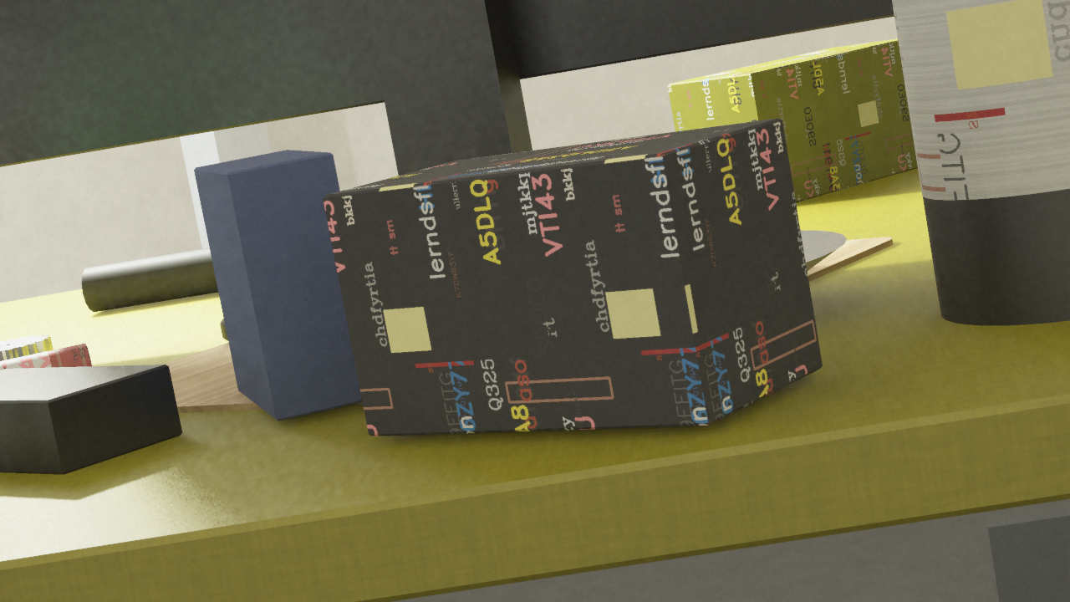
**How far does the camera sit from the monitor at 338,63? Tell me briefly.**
About 97.4 cm from the camera.

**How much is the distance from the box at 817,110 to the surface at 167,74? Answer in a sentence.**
I'd say 33.6 cm.

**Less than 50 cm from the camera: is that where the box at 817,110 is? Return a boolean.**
False

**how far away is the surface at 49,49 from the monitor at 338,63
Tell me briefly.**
Around 15.2 cm, point to point.

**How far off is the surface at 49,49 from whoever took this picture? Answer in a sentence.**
I'd estimate 102.5 cm.

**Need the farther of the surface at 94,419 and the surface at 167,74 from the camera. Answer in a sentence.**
I think the surface at 167,74.

